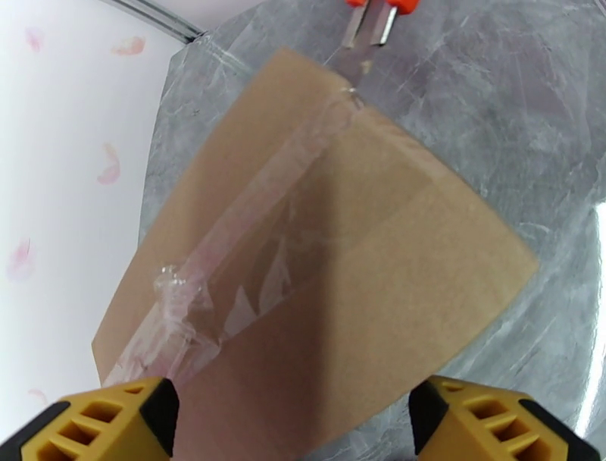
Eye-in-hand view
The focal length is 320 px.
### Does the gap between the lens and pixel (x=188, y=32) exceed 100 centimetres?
no

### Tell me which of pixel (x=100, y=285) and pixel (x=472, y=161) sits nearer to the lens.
pixel (x=472, y=161)

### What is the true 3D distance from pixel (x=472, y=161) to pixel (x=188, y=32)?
57.6 centimetres

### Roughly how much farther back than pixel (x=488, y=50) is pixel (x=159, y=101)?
29.4 centimetres

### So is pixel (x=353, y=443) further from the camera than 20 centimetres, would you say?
yes

